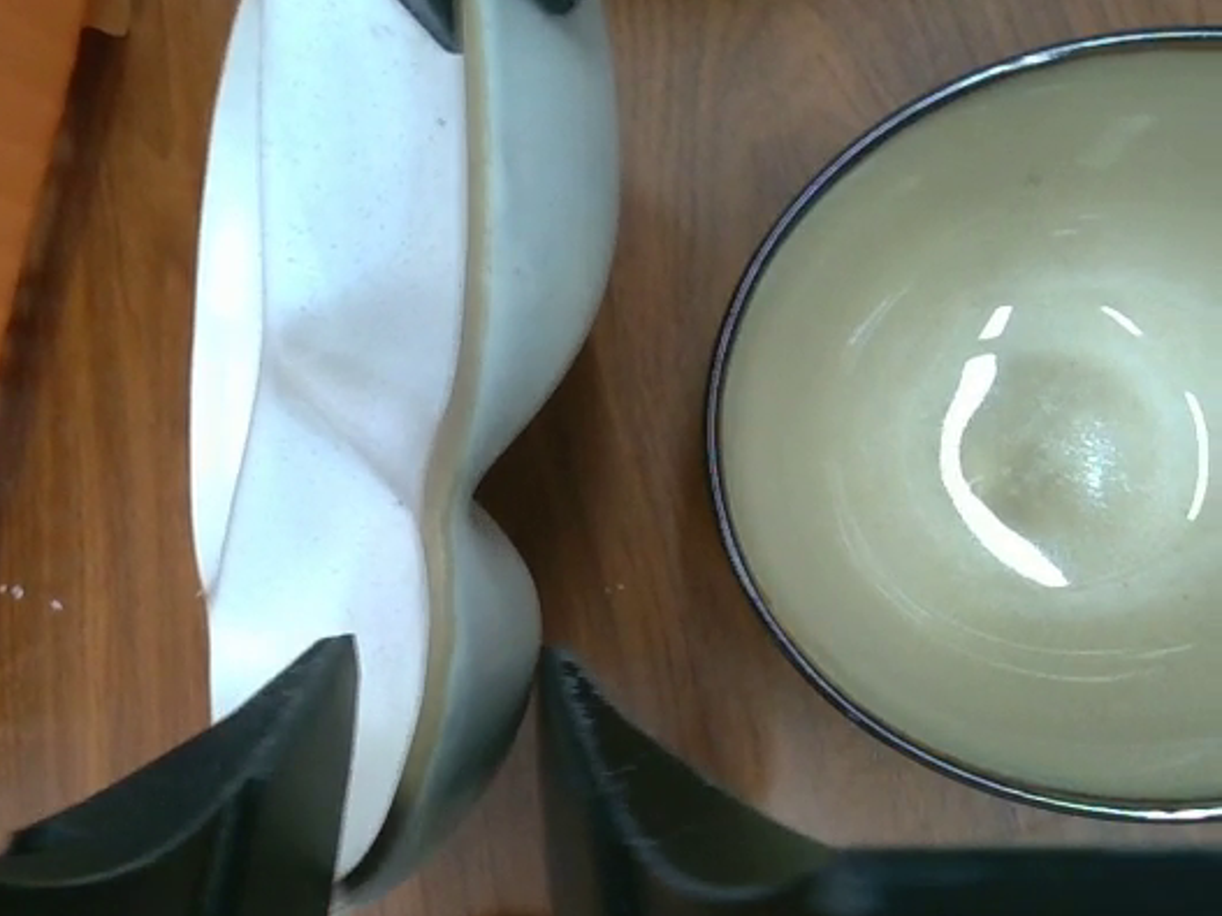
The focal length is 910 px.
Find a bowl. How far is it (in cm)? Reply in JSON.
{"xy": [968, 393], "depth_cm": 20.1}
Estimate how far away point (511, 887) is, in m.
0.247
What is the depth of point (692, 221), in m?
0.237
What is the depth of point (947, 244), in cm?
18.0
